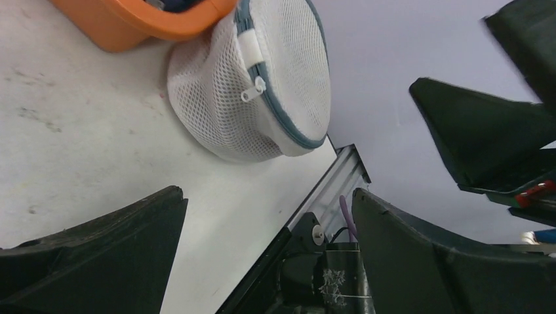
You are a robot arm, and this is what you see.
To reach the orange bin @ [119, 35], the hand has to go left.
Lining my fingers up with the bag @ [250, 76] takes a sideways move of 1.5 centimeters to the left.
Depth-wise, along the approach, the bag @ [250, 76] lies in front of the fingers by 9.6 centimeters.
